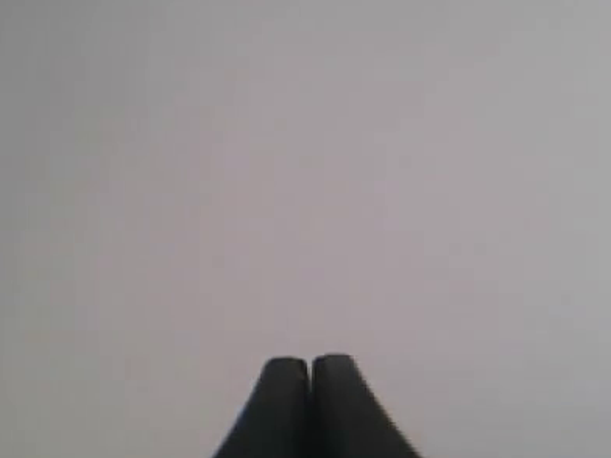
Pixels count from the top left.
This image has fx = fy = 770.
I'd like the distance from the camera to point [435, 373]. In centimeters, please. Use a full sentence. The distance between the lens and point [435, 373] is 47cm.
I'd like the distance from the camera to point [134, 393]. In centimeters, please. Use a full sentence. The distance between the lens and point [134, 393] is 49cm.
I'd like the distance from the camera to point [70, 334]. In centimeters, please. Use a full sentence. The distance between the lens and point [70, 334] is 47cm.
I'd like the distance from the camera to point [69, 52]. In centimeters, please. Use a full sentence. The distance between the lens and point [69, 52] is 40cm.
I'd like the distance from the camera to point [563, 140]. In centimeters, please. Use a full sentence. The distance between the lens and point [563, 140] is 41cm.
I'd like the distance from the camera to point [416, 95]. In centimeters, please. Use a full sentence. The distance between the lens and point [416, 95] is 40cm.
